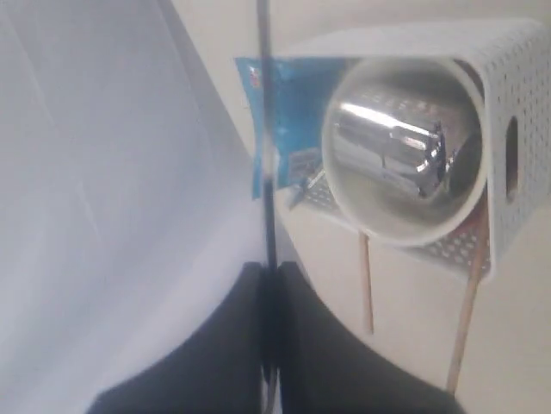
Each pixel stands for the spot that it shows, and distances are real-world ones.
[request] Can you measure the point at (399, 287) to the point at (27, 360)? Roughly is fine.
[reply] Roughly 619 mm.
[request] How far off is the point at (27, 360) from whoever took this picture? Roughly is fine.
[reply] The depth is 714 mm.
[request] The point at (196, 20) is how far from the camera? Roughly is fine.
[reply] The depth is 594 mm.
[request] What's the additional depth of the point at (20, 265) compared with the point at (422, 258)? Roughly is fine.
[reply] By about 418 mm.
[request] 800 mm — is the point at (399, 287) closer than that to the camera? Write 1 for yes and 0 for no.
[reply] 1
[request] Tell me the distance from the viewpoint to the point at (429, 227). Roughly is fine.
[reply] That's 273 mm.
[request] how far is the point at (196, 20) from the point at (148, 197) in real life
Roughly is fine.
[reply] I get 394 mm.
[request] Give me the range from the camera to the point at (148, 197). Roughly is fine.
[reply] About 859 mm from the camera.
